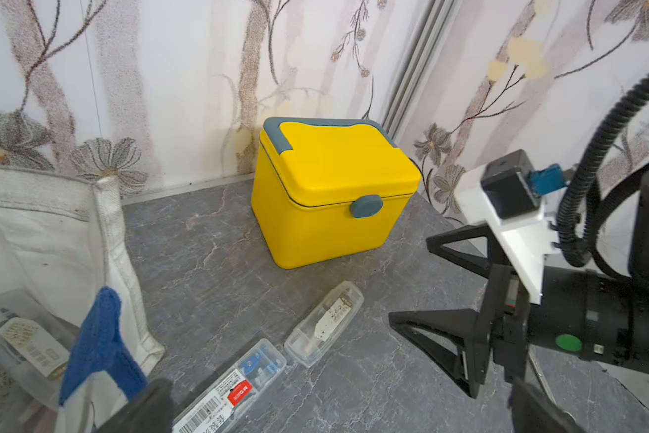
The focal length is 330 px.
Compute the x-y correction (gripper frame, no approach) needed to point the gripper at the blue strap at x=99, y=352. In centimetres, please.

10.3 cm to the left, 2.8 cm down

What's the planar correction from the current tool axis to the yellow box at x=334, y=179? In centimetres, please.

0.7 cm to the left, 6.7 cm down

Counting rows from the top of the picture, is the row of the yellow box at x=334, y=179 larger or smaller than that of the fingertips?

Smaller

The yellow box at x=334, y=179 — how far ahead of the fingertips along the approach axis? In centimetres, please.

31.3 cm

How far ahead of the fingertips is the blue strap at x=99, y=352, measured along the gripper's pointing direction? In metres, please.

0.038 m

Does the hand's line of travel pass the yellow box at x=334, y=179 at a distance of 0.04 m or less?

No

